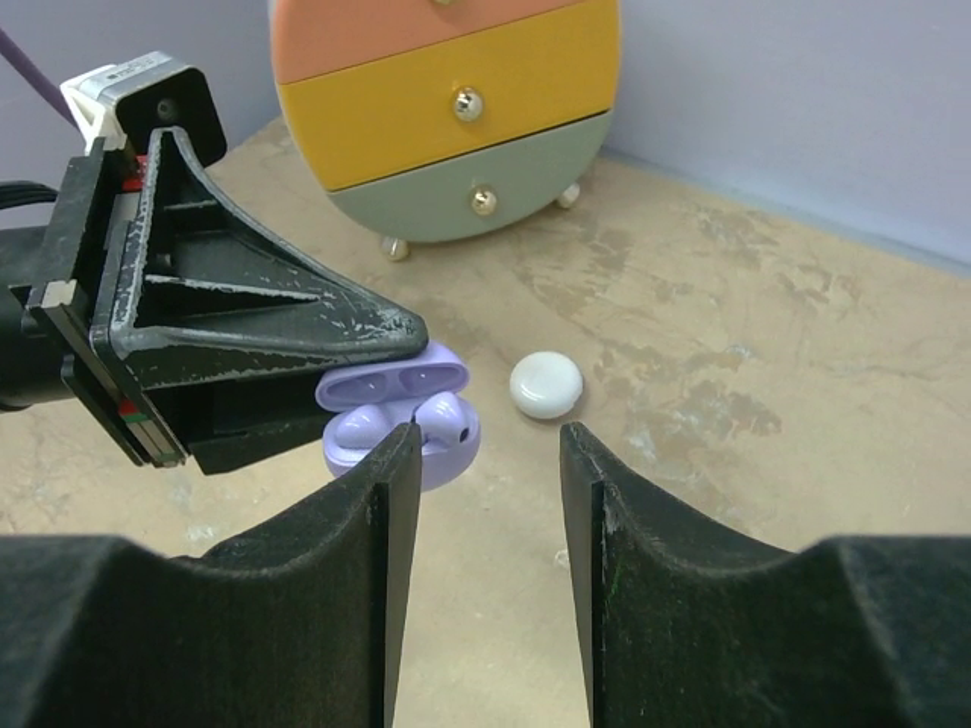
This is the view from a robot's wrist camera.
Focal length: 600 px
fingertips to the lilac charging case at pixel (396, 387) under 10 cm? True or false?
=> true
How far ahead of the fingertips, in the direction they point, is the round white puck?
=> 16.6 cm
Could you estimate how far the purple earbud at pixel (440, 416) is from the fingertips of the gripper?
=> 3.4 cm
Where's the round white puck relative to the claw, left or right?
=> right
